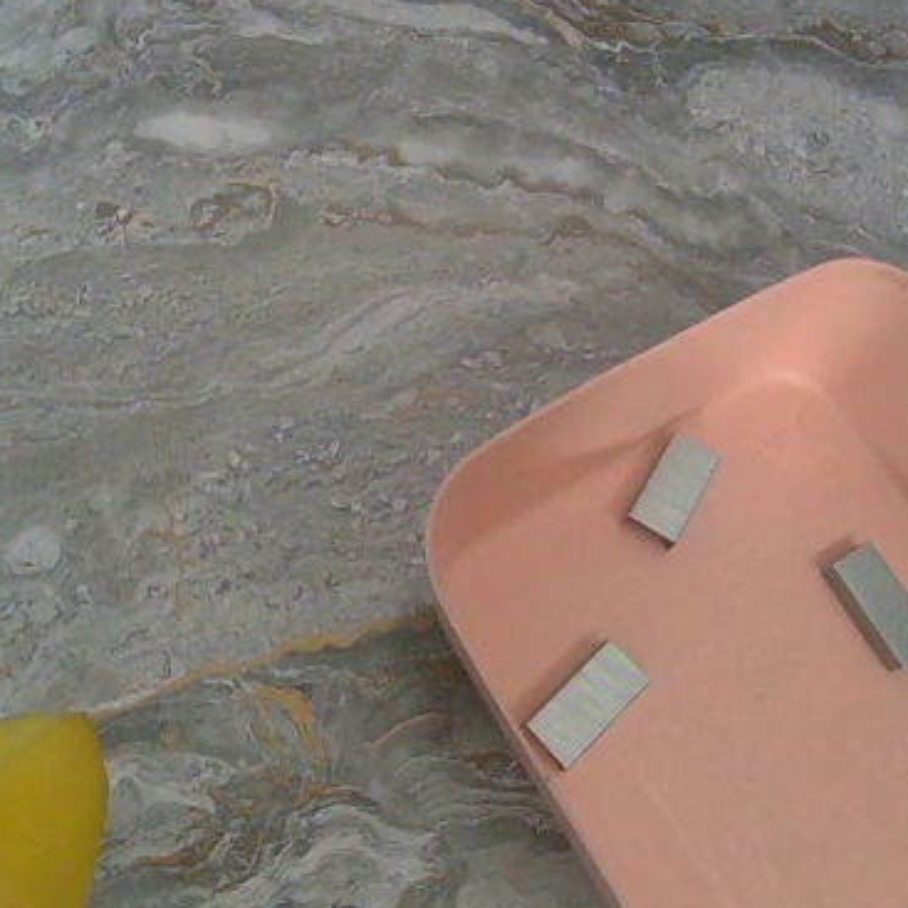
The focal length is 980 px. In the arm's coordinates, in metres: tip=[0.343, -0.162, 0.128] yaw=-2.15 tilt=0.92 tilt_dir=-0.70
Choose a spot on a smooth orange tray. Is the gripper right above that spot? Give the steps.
Smooth orange tray: at (745, 812)
Spot straight below the gripper: (426, 833)
Offset right in the image ≈ 0.067 m
Offset up in the image ≈ 0.004 m
Image right, in the arm's axes = (cos(yaw), sin(yaw)) = (cos(-2.15), sin(-2.15)) = (-0.547, -0.837)
Image up, in the arm's axes = (-sin(yaw), cos(yaw)) = (0.837, -0.547)
Move = offset right · image right + offset up · image up = 0.067 · (-0.547, -0.837) + 0.004 · (0.837, -0.547) = (-0.033, -0.058) m
Goal = tip + move = (0.343, -0.162) + (-0.033, -0.058) = (0.310, -0.220) m
Distance to move = √((-0.033)² + (-0.058)²) = 0.067 m
Lined up (within 0.02 m)? 0.067 ≥ 0.02, so no
